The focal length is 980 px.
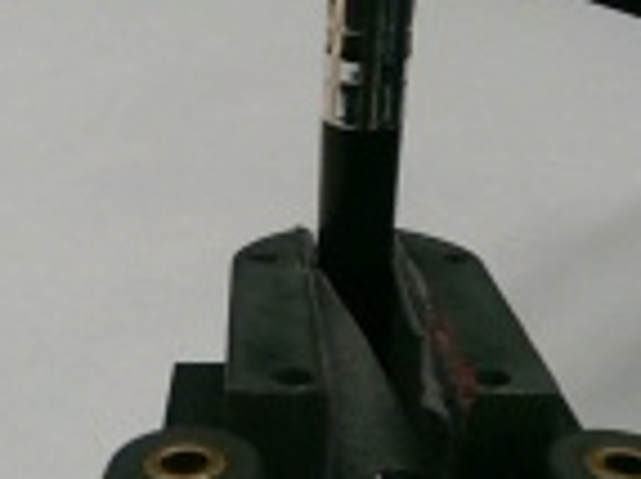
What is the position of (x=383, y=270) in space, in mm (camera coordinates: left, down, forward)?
(-6, 3, 91)

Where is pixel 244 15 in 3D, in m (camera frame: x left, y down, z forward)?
(0.038, -0.109, 0.479)

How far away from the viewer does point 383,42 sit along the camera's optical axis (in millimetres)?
81

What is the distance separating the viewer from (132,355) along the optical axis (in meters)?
0.252

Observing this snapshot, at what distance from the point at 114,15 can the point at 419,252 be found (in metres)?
0.394

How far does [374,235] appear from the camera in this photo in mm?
89

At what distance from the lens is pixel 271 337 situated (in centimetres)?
7.6

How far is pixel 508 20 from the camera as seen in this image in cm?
52.3

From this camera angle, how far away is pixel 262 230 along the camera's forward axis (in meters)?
0.312

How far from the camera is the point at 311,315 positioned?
8.0cm

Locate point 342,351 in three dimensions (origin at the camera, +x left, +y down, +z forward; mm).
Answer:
(-2, 10, 83)

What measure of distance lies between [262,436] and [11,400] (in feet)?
0.585

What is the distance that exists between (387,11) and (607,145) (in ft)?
1.124

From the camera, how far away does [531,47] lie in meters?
0.492

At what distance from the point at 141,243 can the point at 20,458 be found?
9.6 centimetres

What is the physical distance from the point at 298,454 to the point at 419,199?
27.9cm

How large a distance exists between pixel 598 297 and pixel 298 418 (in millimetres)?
255

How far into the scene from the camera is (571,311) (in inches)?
11.78
